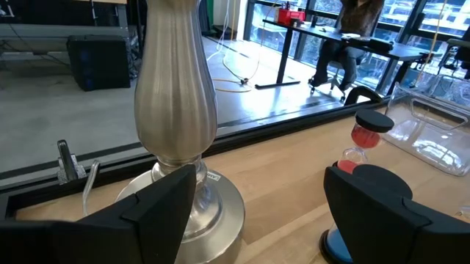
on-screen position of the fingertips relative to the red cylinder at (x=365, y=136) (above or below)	below
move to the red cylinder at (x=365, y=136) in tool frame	right 6.0 inches, then down 1.9 inches, then forward 7.3 inches
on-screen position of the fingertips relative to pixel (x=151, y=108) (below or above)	below
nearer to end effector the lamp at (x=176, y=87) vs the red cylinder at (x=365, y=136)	lamp
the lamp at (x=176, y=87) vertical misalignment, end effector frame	up 1.3 inches
